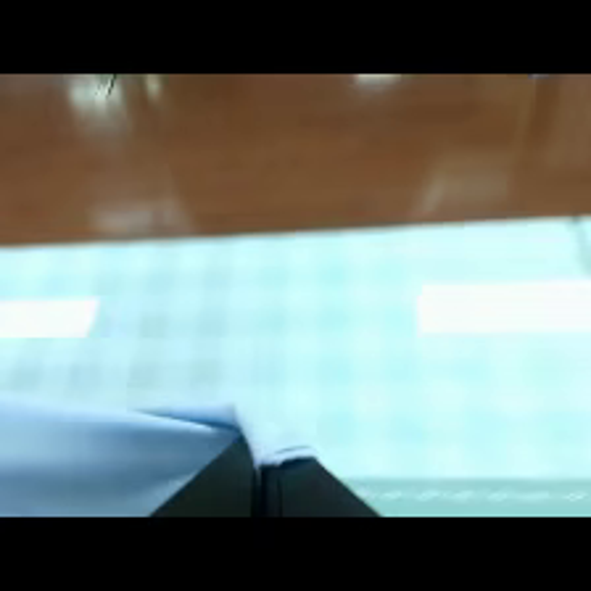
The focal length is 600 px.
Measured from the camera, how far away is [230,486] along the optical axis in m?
0.148

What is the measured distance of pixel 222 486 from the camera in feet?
0.482

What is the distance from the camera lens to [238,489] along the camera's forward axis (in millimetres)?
148
